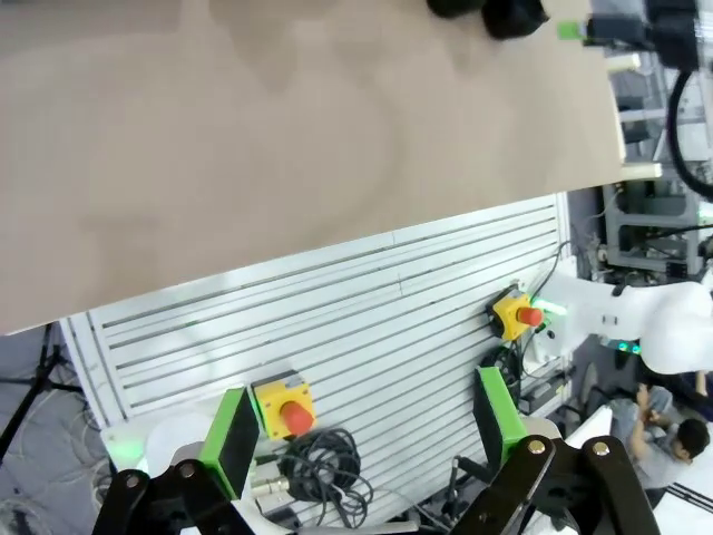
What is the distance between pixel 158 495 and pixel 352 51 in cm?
49.2

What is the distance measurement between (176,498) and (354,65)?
0.483 m

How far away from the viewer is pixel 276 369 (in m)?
0.601

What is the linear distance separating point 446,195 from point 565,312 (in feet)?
1.478

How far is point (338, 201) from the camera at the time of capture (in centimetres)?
46.5

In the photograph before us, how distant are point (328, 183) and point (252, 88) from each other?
0.139m

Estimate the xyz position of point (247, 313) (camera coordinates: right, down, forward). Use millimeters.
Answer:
(-162, 56, 570)

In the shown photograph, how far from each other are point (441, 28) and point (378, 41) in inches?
4.78

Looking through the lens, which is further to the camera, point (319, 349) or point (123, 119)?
point (319, 349)

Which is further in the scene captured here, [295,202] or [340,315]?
[340,315]

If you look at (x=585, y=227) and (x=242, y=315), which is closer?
(x=242, y=315)

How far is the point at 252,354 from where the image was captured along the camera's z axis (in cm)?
58.0

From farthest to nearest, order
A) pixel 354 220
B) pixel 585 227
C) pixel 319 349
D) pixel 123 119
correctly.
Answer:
pixel 585 227
pixel 319 349
pixel 354 220
pixel 123 119

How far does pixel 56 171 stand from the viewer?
30.9 centimetres

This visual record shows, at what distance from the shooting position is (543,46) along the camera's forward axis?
624 mm

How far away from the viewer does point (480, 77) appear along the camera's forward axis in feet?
1.814

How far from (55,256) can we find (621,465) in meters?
0.442

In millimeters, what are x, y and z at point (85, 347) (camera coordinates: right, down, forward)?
(-375, 99, 459)

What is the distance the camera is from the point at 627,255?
7.341ft

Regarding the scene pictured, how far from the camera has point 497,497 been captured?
0.078 metres

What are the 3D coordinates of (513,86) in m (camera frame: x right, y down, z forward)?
(0.255, -0.313, 0.589)

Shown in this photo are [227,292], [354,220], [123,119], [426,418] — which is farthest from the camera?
[426,418]

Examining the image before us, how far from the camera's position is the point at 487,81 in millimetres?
560
